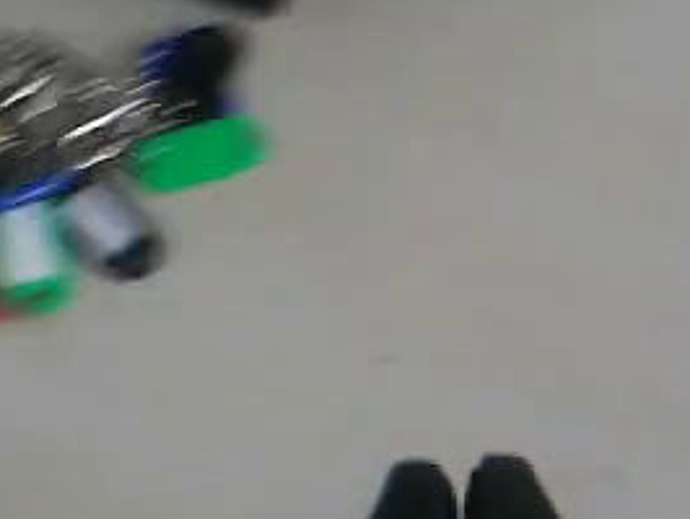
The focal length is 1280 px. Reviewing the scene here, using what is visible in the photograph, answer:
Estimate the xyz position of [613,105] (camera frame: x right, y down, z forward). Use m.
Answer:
(0.093, -0.054, 0.436)

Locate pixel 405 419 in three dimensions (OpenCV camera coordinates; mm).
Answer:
(19, 49, 391)

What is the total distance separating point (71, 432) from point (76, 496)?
0.073 ft

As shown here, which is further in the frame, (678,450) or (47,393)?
(47,393)

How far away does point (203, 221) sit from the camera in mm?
447

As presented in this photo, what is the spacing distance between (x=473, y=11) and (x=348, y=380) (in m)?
0.155

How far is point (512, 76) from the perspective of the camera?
1.482ft

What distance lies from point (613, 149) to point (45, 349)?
200 millimetres

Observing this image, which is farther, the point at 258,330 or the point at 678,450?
the point at 258,330

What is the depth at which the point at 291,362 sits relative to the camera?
41.0 cm

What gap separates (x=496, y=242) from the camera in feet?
1.368

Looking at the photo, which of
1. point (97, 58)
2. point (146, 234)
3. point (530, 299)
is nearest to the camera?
point (530, 299)

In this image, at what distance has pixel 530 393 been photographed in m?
0.386

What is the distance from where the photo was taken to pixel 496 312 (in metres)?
0.403

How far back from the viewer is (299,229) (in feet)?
1.432

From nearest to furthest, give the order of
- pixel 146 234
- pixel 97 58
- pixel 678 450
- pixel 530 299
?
pixel 678 450, pixel 530 299, pixel 146 234, pixel 97 58

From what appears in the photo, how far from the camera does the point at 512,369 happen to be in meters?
0.391

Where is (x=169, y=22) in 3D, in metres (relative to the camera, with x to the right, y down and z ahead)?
(-0.067, -0.092, 0.501)

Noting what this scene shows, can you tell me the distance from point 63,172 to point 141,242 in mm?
38

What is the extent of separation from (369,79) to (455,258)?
0.281 feet

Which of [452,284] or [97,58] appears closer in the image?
[452,284]

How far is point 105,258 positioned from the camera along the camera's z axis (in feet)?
1.460

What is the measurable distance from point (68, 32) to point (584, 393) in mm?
254
